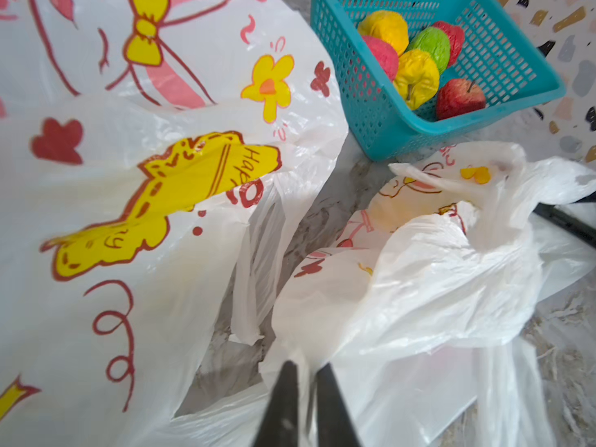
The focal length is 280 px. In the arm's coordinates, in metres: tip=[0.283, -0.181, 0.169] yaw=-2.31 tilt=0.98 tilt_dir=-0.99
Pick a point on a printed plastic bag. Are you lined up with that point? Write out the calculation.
Printed plastic bag: at (159, 68)
Where the gripper would land, going straight down: (245, 369)
Offset right in the picture ≈ -0.071 m
Offset up in the picture ≈ 0.109 m
Picture right, in the arm's axes = (cos(yaw), sin(yaw)) = (cos(-2.31), sin(-2.31)) = (-0.674, -0.739)
Picture up, in the arm's axes = (-sin(yaw), cos(yaw)) = (0.739, -0.674)
Move = offset right × picture right + offset up × picture up = -0.071 × (-0.674, -0.739) + 0.109 × (0.739, -0.674) = (0.128, -0.021) m
New position = tip + move = (0.283, -0.181) + (0.128, -0.021) = (0.411, -0.202) m
Distance to move = √(0.128² + (-0.021)²) = 0.130 m
Lined up (within 0.02 m)? 0.130 ≥ 0.02, so no
